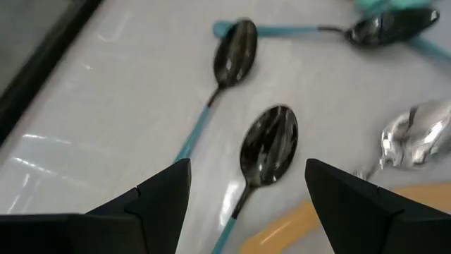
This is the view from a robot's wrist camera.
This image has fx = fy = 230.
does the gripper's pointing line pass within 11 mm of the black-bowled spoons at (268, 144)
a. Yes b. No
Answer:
b
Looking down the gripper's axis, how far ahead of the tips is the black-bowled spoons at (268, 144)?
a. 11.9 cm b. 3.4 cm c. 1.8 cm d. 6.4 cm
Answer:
d
